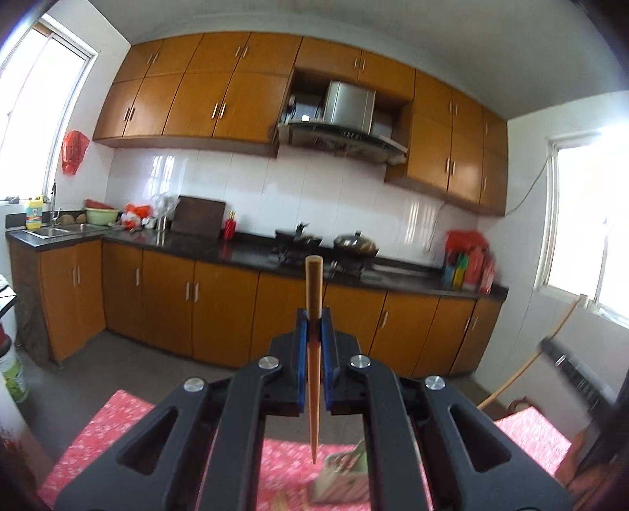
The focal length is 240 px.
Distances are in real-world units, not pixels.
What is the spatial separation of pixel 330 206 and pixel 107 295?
1840 millimetres

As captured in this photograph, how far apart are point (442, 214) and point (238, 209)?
5.898 feet

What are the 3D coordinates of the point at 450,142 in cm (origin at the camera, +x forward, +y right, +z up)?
(151.7, 106.8, 89.0)

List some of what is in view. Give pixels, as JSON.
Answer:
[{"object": "chopstick", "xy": [313, 354]}, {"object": "red floral tablecloth", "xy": [130, 413]}, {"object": "pale green perforated holder", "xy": [346, 480]}]

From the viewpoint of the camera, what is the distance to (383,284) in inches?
56.56

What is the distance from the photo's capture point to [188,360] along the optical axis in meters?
1.379

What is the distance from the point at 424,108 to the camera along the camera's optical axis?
145.3 cm

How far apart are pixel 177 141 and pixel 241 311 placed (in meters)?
1.316

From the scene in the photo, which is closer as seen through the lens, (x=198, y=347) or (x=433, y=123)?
(x=198, y=347)

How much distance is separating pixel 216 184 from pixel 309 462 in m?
1.887

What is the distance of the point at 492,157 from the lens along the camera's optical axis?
1575 millimetres

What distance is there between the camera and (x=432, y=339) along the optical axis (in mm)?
1526

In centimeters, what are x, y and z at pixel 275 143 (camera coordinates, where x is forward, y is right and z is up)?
(154.2, -26.4, 78.8)

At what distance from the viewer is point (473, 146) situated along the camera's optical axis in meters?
1.542

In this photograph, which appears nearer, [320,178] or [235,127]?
[235,127]

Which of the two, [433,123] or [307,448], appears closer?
[307,448]

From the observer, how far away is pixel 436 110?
4.798 ft

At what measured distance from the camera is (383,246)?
1.977 m
